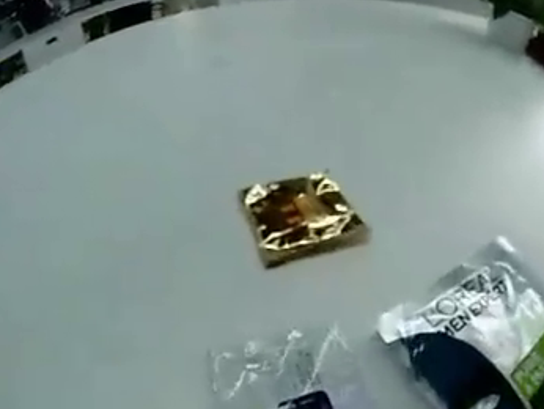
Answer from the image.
Determine whether the surface at (279, 350) or the surface at (159, 16) is closer to the camera.
1. the surface at (159, 16) 2. the surface at (279, 350)
Answer:
2
Seen from the camera, which is farther off, the surface at (406, 194) or the surface at (360, 353)?
1. the surface at (406, 194) 2. the surface at (360, 353)
Answer:
1
i need the depth for the surface at (250, 230)
1. 191 mm 2. 78 mm 3. 122 mm
Answer:
1
How far is the surface at (112, 357) from me, looking through this camera?
1. 134 mm 2. 191 mm 3. 94 mm
Answer:
1
What distance separates the surface at (533, 381) from the camera?
1. 34 mm 2. 73 mm 3. 109 mm 4. 50 mm
Answer:
3
Could you work out the distance between the surface at (533, 381) and the surface at (250, 230)?
1. 176 mm 2. 376 mm
Answer:
1
